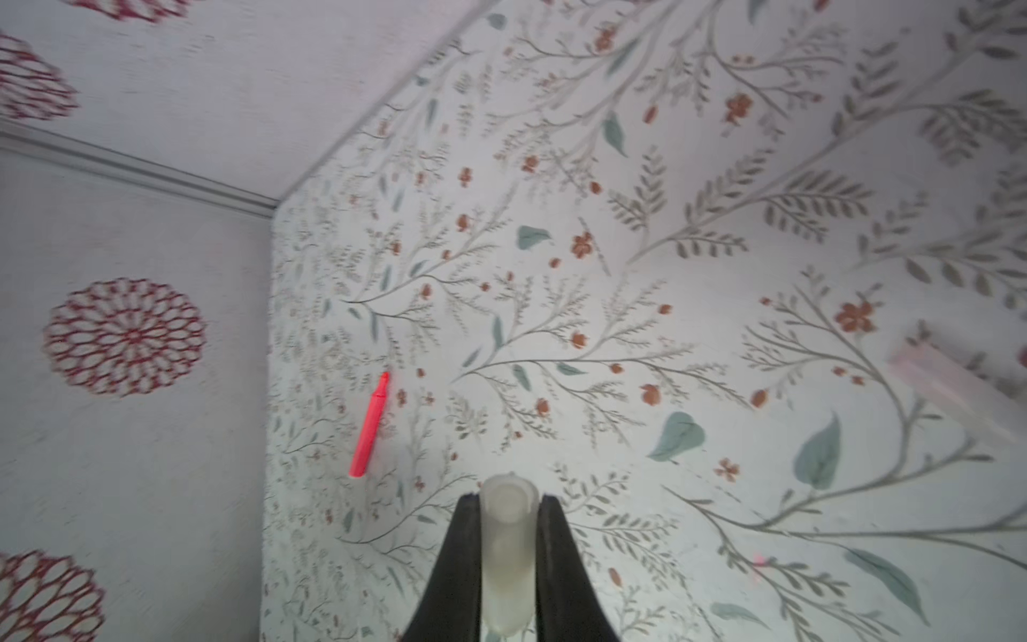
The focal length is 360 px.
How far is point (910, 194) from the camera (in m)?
0.149
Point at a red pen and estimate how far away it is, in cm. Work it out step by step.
Pixel: (376, 406)
Edge pixels: (355, 478), (387, 371)
Size in pixels = √((387 − 355)² + (478 − 371)²) = 112 px
True size ≈ 11.9 cm
Distance = focal length × true size / size in pixels = 360 × 11.9 / 112 = 38.2 cm
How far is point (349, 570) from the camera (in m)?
0.406
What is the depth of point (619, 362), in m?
0.223
